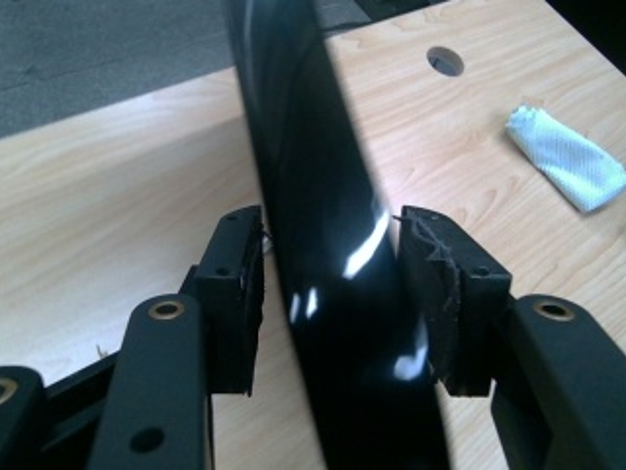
<question>How far is the cloth located at (570, 159) from where the picture was taken (centimetres)? Roughly is fine.</question>
<answer>Approx. 46 centimeters</answer>
<question>What's farther from the viewpoint: point (145, 267) or point (69, 47)?</question>
<answer>Point (69, 47)</answer>
<question>Is point (474, 22) located more distant from the camera compared to point (149, 202)?</question>
<answer>Yes</answer>
<question>closest to cam between point (595, 163) and point (24, 355)?</question>
<answer>Point (24, 355)</answer>
<question>Tell me the distance from the viewpoint to point (263, 339). Use centimetres. Roughly is fine.</question>
<answer>Approx. 32 centimeters</answer>
<question>What's the distance between the cloth located at (570, 159) and point (263, 339) (centimetres)? Roughly is fine.</question>
<answer>Approx. 38 centimeters</answer>
<question>Say how far point (24, 355) is from point (145, 267). Use centimetres. Roughly is fine.</question>
<answer>Approx. 10 centimeters</answer>
